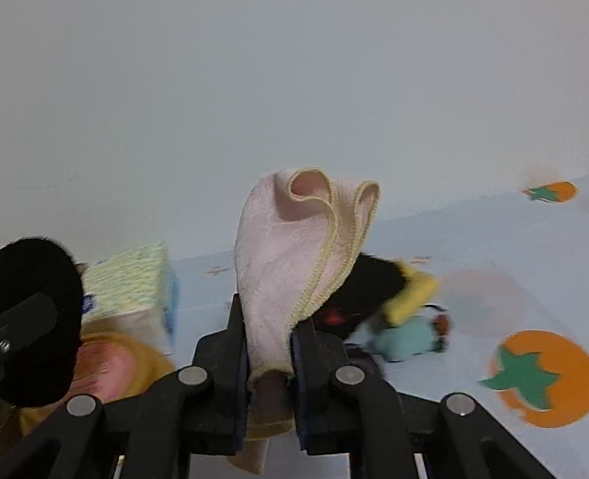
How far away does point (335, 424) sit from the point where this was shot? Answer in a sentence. It's about 7.0 cm away.
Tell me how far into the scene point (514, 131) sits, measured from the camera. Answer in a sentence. It's about 38.7 cm away.
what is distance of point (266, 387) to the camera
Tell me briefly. 9.1 cm from the camera.
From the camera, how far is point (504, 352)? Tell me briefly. About 21.2 cm from the camera.
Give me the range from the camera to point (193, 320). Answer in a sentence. The depth is 31.7 cm.
